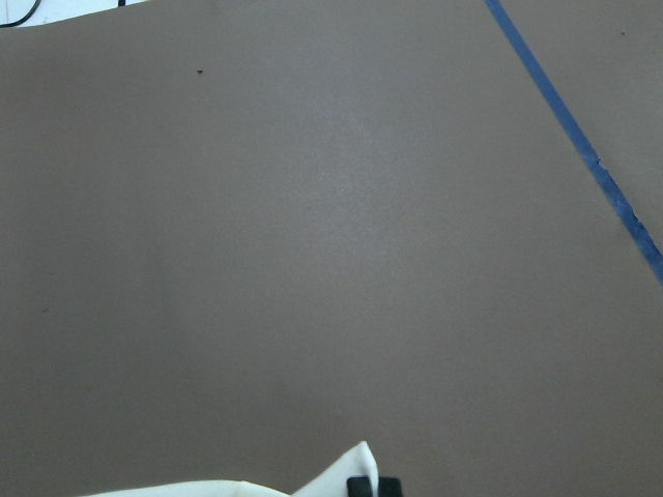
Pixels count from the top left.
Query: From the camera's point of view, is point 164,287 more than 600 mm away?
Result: no
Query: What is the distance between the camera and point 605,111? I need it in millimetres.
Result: Looks like 308 mm.
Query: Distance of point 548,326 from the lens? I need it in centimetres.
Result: Approximately 25 cm.
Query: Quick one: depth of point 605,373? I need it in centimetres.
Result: Close to 24 cm.
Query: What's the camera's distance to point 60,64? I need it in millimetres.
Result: I'd estimate 322 mm.
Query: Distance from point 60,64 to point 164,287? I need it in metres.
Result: Close to 0.18 m.
